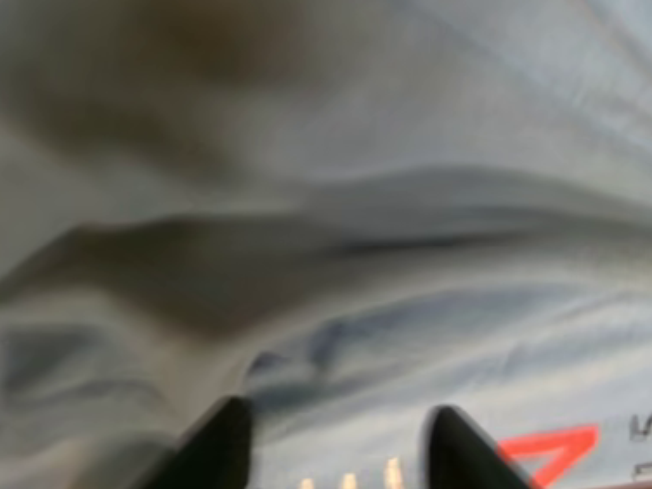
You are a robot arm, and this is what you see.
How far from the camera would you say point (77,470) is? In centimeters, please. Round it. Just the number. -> 17
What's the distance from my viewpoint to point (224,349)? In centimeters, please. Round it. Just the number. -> 15
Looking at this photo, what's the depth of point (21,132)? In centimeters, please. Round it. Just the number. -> 13
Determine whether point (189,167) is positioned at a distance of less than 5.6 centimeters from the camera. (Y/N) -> N
